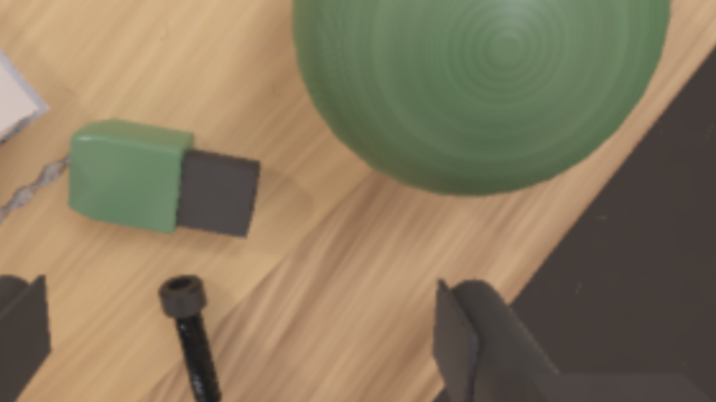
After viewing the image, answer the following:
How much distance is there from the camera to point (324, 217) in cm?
18.2

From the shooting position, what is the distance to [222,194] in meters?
0.164

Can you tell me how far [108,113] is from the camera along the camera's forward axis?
17.0cm

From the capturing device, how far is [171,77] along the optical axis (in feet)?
0.548

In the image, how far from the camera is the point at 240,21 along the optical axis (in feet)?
0.532

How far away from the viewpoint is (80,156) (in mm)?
159
